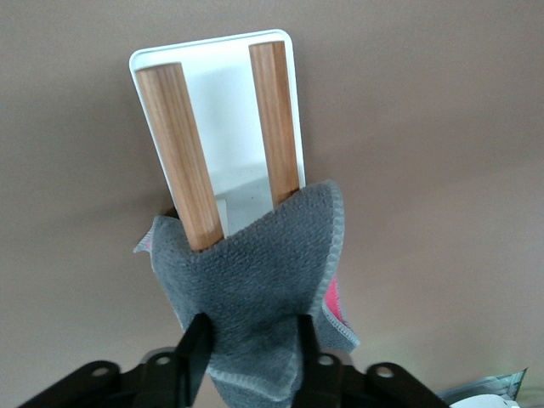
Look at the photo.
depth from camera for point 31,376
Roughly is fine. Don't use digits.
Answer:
thirteen inches
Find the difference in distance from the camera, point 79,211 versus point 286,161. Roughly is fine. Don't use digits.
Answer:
four inches
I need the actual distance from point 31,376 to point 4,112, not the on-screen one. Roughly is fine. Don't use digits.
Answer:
eleven inches
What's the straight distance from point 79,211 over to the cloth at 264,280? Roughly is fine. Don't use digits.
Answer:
seven inches
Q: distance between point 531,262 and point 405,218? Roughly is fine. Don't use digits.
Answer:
eight inches
